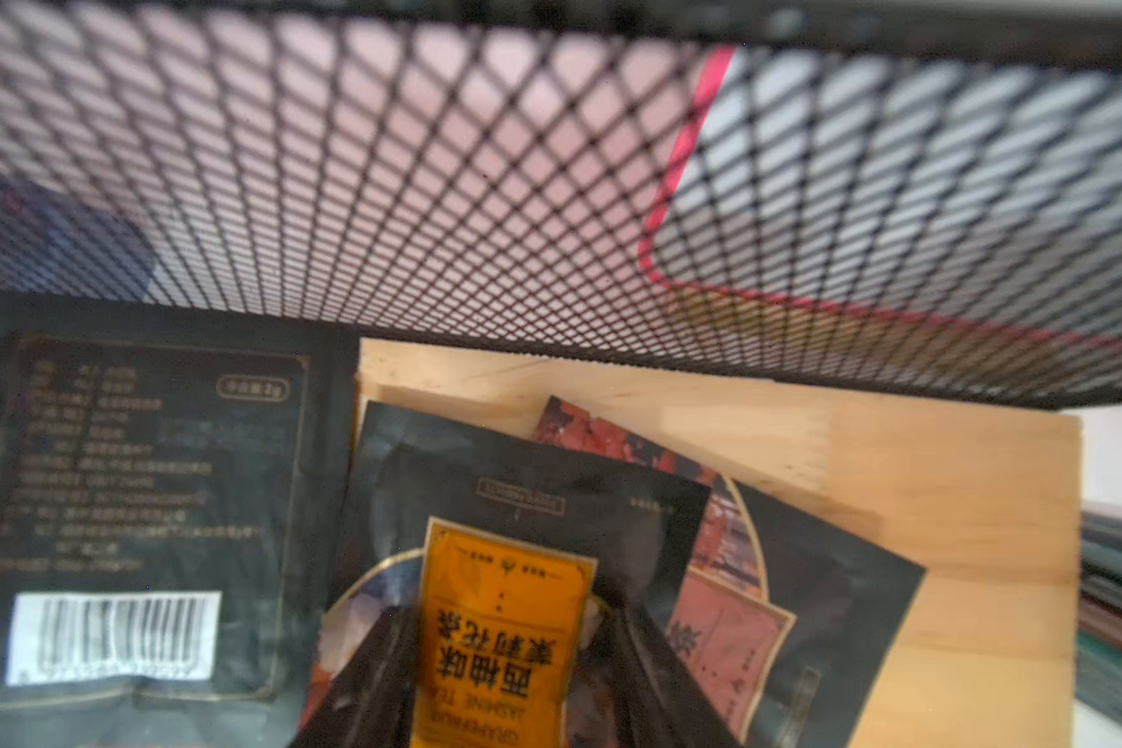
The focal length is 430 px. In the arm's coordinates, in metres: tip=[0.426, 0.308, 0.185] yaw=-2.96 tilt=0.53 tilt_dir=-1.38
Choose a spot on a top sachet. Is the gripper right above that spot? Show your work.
Top sachet: at (528, 482)
Where the gripper would land: (530, 633)
Offset right in the image ≈ 0.000 m
Offset up in the image ≈ 0.031 m
Image right, in the arm's axes = (cos(yaw), sin(yaw)) = (cos(-2.96), sin(-2.96)) = (-0.984, -0.181)
Image up, in the arm's axes = (-sin(yaw), cos(yaw)) = (0.181, -0.984)
Move = offset right × image right + offset up × image up = 0.000 × (-0.984, -0.181) + 0.031 × (0.181, -0.984) = (0.006, -0.031) m
New position = tip + move = (0.426, 0.308) + (0.006, -0.031) = (0.432, 0.277) m
Distance to move = √(0.006² + (-0.031)²) = 0.032 m
Lined up (within 0.02 m)? 0.032 ≥ 0.02, so no
